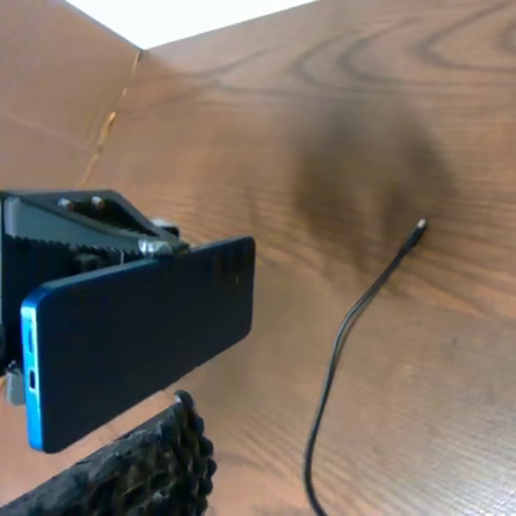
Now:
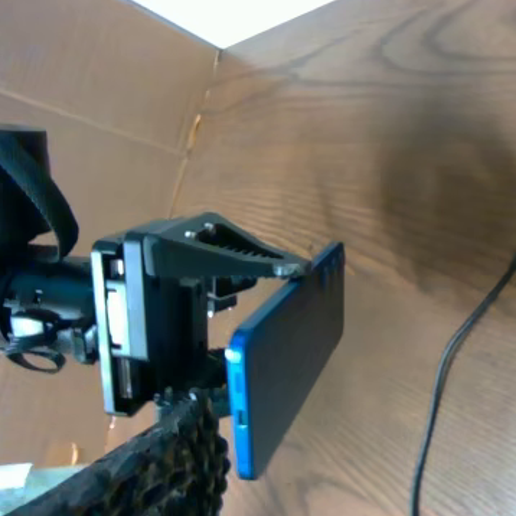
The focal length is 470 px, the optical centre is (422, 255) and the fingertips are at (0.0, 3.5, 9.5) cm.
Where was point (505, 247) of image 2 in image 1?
[396, 238]
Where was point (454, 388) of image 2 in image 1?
[347, 360]
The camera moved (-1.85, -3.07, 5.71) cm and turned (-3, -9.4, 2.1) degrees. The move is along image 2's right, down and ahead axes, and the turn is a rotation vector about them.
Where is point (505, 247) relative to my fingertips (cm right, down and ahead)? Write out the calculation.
In image 1: (396, 238)
Lens distortion: small
Without the rotation = (396, 238) rotated by (3, 9.4, -2.1) degrees = (472, 213)
Disparity in y = 213 - 247 = -34 px
Pixels from centre = 213 - 255 = -42 px
Depth = (focal length * move down - pixels from centre * move ahead) / disparity = (470 * (-3.07) - (-42) * 5.71) / (-34) = (-1442.9 - (-239.82)) / (-34) = -1203.08 / (-34) = 35.4 cm
Right of the camera = (x - centre x) * depth / focal length = (505 - 422) * 35.4 / 470 = 6.3 cm
Down from the camera = (y - centre y) * depth / focal length = (247 - 255) * 35.4 / 470 = -0.6 cm
From the fingertips = (right, down, depth) - fingertips = (6.3, -0.6, 35.4) - (0.0, 3.5, 9.5) = (6.3, -4.1, 25.9) cm
Between the fingers? no
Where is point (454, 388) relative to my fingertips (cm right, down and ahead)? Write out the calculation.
In image 1: (347, 360)
Lens distortion: small
Without the rotation = (347, 360) rotated by (3, 9.4, -2.1) degrees = (428, 335)
Disparity in y = 335 - 388 = -53 px
Pixels from centre = 335 - 255 = 80 px
Depth = (focal length * move down - pixels from centre * move ahead) / disparity = (470 * (-3.07) - 80 * 5.71) / (-53) = (-1442.9 - 456.8) / (-53) = -1899.7 / (-53) = 35.8 cm
Right of the camera = (x - centre x) * depth / focal length = (454 - 422) * 35.8 / 470 = 2.4 cm
Down from the camera = (y - centre y) * depth / focal length = (388 - 255) * 35.8 / 470 = 10.1 cm
From the fingertips = (right, down, depth) - fingertips = (2.4, 10.1, 35.8) - (0.0, 3.5, 9.5) = (2.4, 6.6, 26.3) cm
Between the fingers? no
